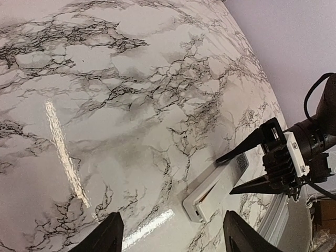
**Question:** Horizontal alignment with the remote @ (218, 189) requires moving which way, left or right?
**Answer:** Should be right.

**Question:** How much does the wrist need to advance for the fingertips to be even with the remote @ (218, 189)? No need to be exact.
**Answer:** 0.10m more.

